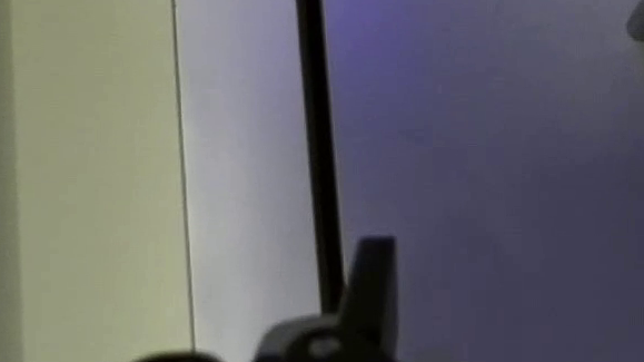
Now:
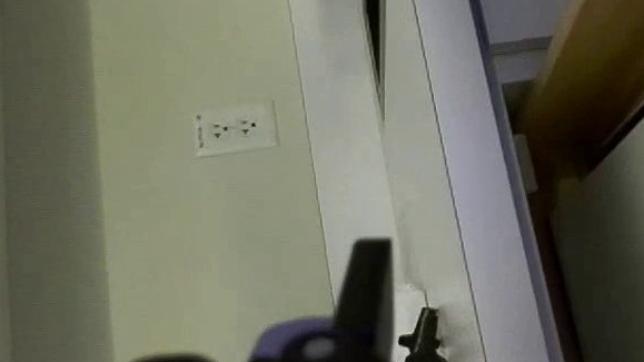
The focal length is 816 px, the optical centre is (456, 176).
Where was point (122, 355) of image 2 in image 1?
[27, 195]
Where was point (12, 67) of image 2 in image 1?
out of view
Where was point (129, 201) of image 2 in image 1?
[43, 5]
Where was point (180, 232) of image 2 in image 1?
[103, 48]
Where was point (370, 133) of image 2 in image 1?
out of view
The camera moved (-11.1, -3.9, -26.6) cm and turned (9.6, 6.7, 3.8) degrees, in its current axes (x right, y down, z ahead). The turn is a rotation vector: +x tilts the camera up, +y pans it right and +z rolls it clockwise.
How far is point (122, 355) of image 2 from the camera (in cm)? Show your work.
Match in image 1: (27, 195)
Lens distortion: small
Without the rotation = (27, 195) rotated by (-9.6, -6.7, -3.8) degrees = (-108, 375)
Parallax in x = -108 - 122 = -230 px
Pixels from centre = -108 - 456 = -564 px
Depth = (focal length · move right - pixels from centre · move ahead) / parallax = (816 · (-11.1) - (-564) · (-26.6)) / (-230) = (-9057.6 - 15002.4) / (-230) = -24060 / (-230) = 104.6 cm
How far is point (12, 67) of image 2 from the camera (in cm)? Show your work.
Match in image 1: out of view, so can't triangulate
Depth ≈ 114.8 cm
